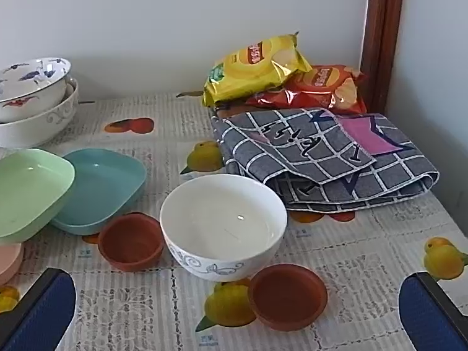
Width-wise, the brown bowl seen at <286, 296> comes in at 0.070 m.
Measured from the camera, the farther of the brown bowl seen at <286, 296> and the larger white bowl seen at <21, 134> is the larger white bowl.
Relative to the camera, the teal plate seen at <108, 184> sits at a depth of 0.472 m.
